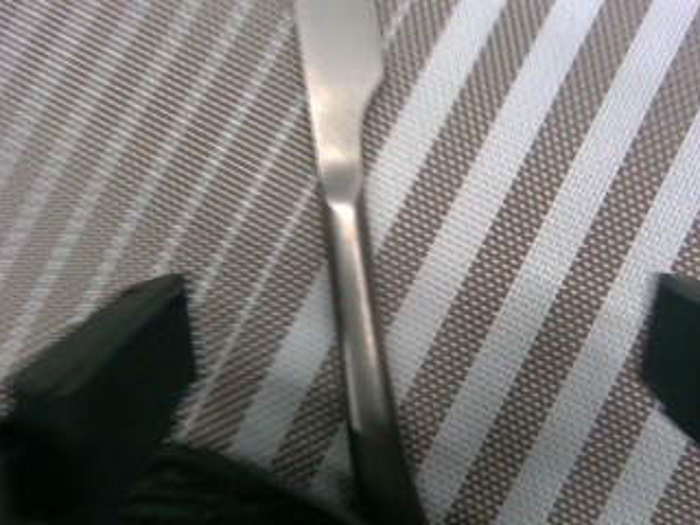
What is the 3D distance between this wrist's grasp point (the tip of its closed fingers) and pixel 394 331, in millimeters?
14

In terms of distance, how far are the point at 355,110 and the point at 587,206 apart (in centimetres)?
6.4

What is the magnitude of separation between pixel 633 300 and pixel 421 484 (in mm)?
70

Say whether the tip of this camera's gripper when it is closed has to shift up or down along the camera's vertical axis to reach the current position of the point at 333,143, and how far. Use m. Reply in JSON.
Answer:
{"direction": "up", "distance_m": 0.036}

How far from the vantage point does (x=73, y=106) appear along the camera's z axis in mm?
129

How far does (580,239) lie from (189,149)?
0.103 metres

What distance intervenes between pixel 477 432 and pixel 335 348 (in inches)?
1.62

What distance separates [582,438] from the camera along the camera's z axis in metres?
0.115

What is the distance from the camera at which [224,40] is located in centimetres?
12.7

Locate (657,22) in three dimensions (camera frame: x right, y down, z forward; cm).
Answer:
(7.9, -6.1, 11.7)

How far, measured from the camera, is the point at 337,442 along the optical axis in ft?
0.393

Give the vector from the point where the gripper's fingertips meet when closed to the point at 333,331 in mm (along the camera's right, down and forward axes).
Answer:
(-18, 11, 10)

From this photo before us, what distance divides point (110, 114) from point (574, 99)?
12.1 cm

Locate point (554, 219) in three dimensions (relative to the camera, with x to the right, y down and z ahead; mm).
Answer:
(52, -11, 118)

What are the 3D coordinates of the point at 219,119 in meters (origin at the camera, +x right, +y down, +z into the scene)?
(-0.034, -0.037, 0.125)

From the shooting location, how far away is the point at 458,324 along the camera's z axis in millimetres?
119

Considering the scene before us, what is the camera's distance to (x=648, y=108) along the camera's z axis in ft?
0.383

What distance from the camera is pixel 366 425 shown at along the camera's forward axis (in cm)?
11.3

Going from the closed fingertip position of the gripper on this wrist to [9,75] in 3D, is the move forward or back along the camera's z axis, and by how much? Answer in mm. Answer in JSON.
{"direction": "forward", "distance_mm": 19}

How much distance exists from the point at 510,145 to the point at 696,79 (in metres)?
0.050

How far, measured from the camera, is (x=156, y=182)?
0.127 m

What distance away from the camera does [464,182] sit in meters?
0.120
